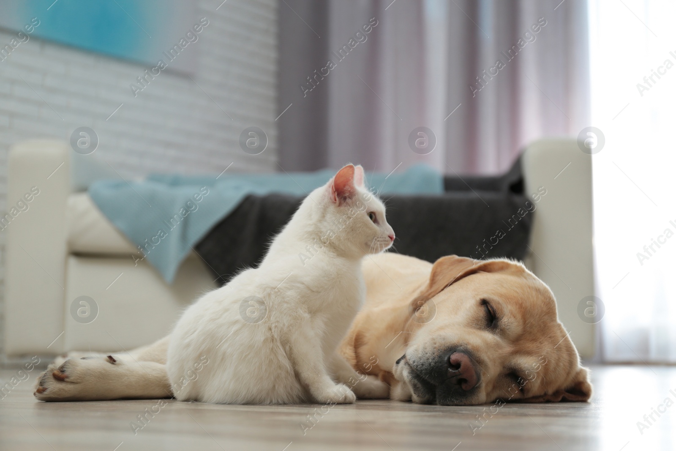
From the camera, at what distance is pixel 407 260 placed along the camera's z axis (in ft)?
7.29

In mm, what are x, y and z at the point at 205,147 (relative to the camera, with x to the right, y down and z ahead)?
(-1277, -751, 5461)

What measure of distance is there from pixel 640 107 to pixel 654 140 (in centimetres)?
25

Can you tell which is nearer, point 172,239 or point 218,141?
point 172,239

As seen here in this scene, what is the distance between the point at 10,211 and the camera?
8.98 feet

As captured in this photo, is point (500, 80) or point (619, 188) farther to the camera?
point (500, 80)

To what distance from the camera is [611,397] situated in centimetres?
167

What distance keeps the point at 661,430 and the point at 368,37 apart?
17.0 ft

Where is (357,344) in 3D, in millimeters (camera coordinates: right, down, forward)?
(59, 359, 1719)

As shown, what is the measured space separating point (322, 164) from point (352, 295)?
462cm

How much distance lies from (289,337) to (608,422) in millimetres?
672

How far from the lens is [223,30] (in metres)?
5.61

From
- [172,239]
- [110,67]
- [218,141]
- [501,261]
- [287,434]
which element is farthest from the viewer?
[218,141]

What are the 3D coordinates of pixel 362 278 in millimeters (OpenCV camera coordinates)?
(63, 134, 1446)

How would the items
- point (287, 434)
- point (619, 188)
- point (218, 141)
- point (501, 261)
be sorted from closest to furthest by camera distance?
point (287, 434) < point (501, 261) < point (619, 188) < point (218, 141)

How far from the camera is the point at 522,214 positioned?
9.22ft

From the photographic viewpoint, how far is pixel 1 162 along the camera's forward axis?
3.90 m

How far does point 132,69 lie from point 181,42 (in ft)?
1.93

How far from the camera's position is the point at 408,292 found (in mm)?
1832

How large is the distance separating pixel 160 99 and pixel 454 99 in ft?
8.67

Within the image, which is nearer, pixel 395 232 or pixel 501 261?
pixel 501 261

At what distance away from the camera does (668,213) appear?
3736mm

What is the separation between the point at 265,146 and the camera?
5.98 metres
